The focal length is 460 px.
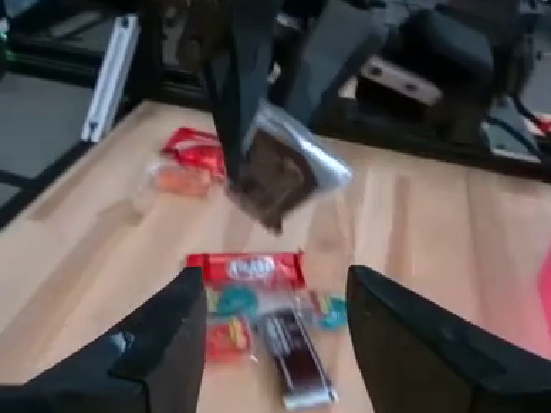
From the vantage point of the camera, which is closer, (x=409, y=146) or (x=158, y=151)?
(x=158, y=151)

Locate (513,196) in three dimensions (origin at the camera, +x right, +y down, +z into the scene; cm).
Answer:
(23.5, -1.0, 47.4)

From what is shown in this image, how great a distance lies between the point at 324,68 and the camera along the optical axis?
7.08 inches

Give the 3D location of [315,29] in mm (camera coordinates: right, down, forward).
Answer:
(15, -67, 178)

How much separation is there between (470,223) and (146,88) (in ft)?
1.264

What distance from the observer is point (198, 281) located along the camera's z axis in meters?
0.096

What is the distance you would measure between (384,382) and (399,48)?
16.8 centimetres

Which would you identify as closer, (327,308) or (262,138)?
(262,138)

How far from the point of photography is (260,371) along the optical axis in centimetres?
28.4

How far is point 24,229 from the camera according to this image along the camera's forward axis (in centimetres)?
35.6

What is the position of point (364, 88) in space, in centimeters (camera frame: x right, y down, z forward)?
(4.4, -5.9, 23.8)

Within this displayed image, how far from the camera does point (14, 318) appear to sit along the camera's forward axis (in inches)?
11.47

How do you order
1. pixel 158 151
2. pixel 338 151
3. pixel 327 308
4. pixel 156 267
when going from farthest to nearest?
pixel 338 151 > pixel 158 151 > pixel 156 267 > pixel 327 308

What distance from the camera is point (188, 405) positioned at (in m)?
0.082

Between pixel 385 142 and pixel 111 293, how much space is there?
0.335 meters

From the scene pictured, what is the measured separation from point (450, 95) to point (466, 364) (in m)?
0.178

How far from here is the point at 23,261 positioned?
0.329m

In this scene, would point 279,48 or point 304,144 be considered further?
point 279,48

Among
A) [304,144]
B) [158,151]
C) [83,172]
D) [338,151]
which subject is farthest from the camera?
[338,151]

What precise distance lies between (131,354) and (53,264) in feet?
1.004

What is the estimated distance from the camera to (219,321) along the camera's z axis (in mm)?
296

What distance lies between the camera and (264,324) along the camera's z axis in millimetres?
304

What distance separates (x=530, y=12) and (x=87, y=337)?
1.474ft
